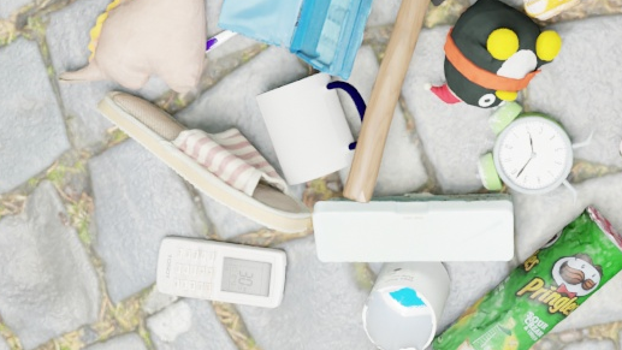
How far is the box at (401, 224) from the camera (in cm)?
112.0
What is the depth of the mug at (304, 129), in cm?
111.9
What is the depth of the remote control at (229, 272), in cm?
116.8
